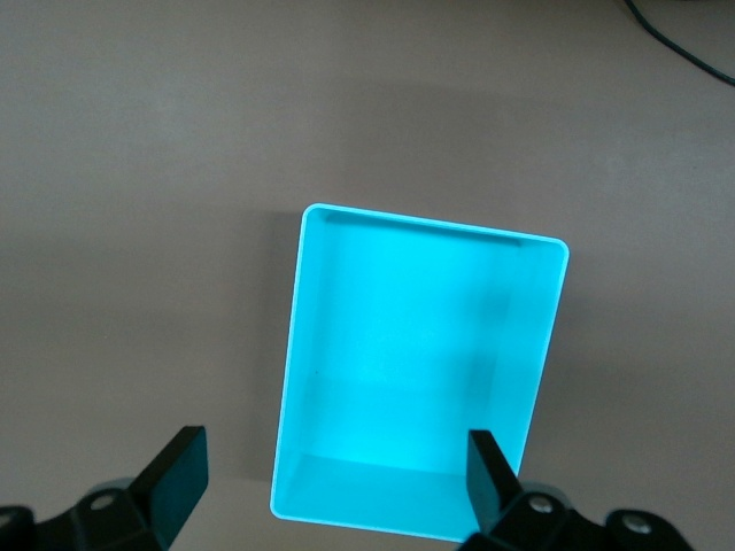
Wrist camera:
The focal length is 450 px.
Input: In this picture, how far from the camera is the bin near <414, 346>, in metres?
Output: 0.502 meters
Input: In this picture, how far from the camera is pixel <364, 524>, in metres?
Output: 0.432 meters
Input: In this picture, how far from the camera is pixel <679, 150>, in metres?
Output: 0.467 meters
